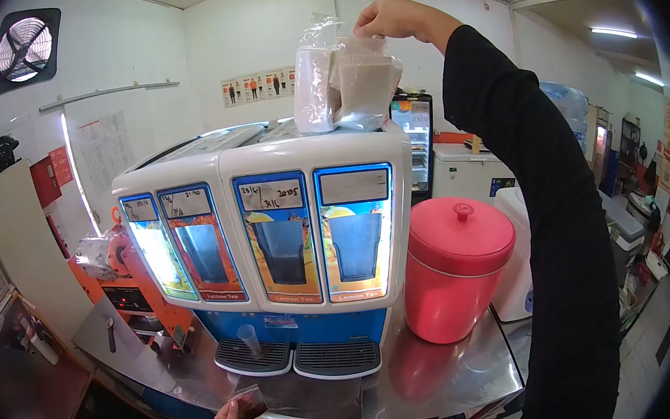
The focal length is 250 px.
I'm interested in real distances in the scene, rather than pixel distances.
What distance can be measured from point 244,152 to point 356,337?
61.2 cm

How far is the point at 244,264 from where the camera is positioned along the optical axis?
41.9 centimetres

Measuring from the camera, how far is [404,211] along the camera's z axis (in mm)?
373

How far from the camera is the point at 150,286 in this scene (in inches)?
23.03

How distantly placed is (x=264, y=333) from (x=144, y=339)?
558mm

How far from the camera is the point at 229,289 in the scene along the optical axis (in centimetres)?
44.9

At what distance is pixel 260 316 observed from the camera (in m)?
0.640

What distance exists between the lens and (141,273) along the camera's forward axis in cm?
55.5

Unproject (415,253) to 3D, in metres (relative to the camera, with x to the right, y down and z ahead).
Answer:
(0.208, 0.112, 0.604)

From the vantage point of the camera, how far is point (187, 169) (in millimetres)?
340

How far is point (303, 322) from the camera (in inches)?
26.37

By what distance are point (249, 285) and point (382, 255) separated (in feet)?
0.845

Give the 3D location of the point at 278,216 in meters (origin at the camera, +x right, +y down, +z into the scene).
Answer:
(-0.086, 0.010, 0.370)

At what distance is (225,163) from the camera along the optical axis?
0.335 metres

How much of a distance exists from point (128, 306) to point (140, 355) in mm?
474

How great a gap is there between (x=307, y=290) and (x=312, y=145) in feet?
0.852

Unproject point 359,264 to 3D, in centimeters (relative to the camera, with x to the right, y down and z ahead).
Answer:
(5.0, 11.2, 49.4)

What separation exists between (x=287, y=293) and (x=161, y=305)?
53.8 centimetres
